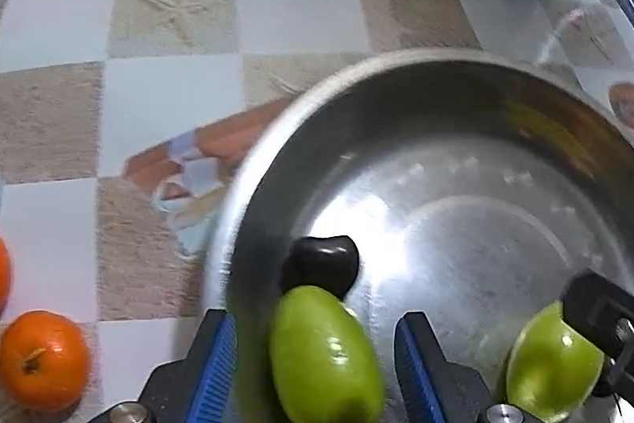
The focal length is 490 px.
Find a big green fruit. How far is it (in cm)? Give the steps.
Position in the image: (326, 371)
Opposite edges: (272, 372), (374, 351)
Span in pixels = sqrt((374 - 272)^2 + (372 - 351)^2) = 104 px
True span ≈ 3.5 cm
Depth = focal length * true span / span in pixels = 490 * 3.5 / 104 = 16.5 cm
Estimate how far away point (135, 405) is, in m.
0.075
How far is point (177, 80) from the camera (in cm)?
21.9
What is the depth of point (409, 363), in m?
0.098
